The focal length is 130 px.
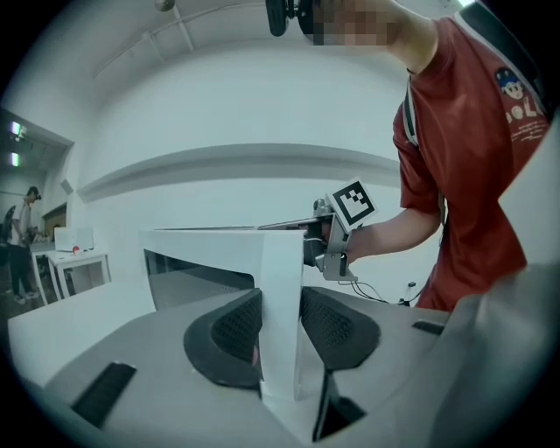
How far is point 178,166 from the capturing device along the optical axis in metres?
0.801

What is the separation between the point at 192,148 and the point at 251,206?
528 millimetres

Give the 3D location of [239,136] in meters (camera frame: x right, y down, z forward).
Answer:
(-0.247, -0.511, 0.680)

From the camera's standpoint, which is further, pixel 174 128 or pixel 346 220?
pixel 174 128

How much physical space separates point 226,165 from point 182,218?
0.482 meters

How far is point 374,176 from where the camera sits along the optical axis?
937mm

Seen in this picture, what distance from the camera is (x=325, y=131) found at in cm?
72.8

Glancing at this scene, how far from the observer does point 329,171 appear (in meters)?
0.899

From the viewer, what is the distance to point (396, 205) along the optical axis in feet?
3.127

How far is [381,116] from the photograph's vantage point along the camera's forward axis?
2.571ft

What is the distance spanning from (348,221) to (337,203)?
3.4cm

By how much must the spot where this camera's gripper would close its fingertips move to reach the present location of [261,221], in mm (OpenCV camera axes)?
(-139, -64, 743)

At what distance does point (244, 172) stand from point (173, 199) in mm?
561

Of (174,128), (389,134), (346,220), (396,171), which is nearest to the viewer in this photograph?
(346,220)

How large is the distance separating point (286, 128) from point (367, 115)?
71.4 cm

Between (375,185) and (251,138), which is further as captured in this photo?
(375,185)

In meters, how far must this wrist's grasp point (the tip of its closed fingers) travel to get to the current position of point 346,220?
0.141

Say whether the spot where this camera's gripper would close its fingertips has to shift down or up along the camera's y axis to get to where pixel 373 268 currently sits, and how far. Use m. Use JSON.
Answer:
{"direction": "down", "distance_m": 0.303}

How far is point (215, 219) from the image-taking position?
82.8cm

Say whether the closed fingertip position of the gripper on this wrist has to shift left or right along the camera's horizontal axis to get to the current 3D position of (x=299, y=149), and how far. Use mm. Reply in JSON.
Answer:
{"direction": "right", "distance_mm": 108}

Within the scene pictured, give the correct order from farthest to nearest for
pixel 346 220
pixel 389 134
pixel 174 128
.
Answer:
1. pixel 389 134
2. pixel 174 128
3. pixel 346 220

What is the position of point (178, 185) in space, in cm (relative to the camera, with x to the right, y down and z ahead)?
(-74.4, -27.3, 80.5)

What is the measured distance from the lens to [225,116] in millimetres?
677

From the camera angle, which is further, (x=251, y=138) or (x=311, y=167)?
(x=311, y=167)

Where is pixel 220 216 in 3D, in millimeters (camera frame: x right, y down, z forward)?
(-399, -45, 831)

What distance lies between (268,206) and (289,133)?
47.9cm

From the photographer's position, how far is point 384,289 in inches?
35.50
